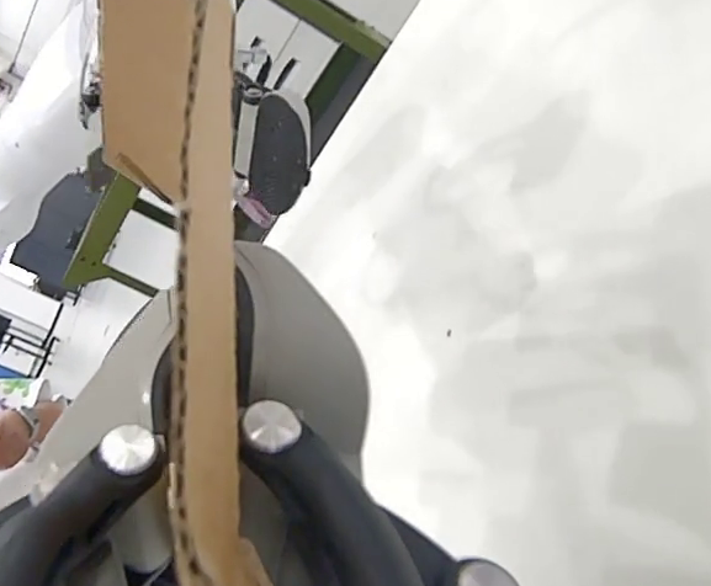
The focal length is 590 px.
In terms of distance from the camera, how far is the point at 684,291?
259mm

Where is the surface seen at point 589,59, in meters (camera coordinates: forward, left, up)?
(0.357, -0.134, 0.136)

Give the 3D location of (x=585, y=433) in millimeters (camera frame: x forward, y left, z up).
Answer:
(269, -97, -58)

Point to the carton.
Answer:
[155, 79]

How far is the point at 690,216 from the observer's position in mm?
269

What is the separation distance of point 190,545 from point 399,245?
1.261ft

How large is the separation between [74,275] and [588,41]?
38.48 inches

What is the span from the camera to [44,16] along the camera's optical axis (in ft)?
17.789

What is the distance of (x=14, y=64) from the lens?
5.531 meters

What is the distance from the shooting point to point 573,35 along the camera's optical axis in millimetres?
375

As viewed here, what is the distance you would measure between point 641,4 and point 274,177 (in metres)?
0.221

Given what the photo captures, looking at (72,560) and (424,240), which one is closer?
(72,560)

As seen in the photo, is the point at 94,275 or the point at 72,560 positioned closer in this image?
the point at 72,560

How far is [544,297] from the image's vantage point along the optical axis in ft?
1.049

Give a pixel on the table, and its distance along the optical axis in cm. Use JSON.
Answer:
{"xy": [686, 150], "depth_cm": 28.2}

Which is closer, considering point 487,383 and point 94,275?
point 487,383

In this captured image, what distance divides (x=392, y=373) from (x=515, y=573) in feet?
0.511

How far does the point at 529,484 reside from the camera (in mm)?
281

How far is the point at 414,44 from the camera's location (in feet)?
1.820
